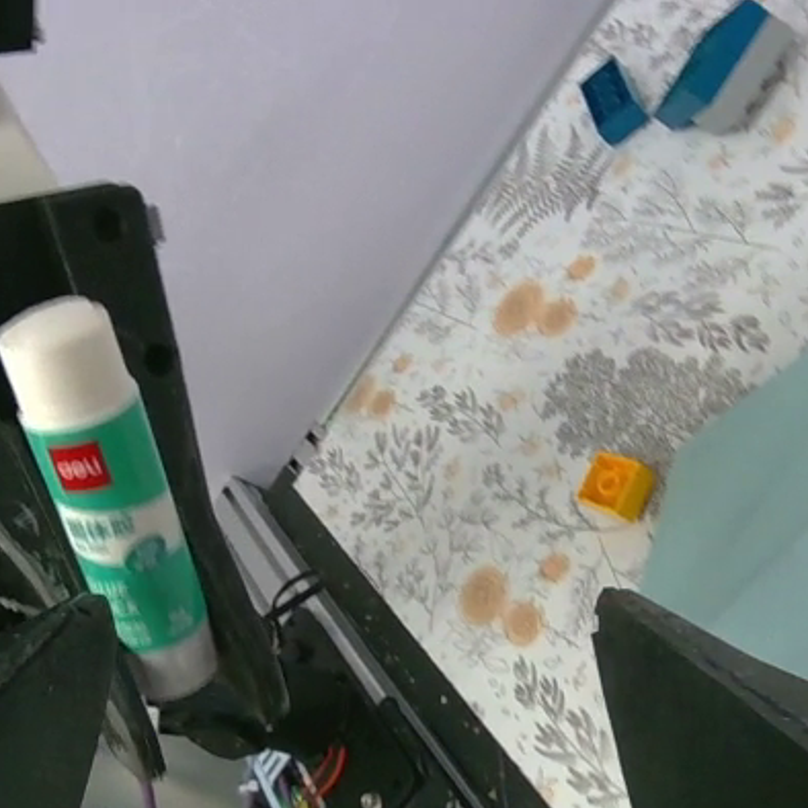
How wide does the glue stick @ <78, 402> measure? 1.8 cm
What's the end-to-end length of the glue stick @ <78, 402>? 7.4 cm
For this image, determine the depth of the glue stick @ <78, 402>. 13.6 cm
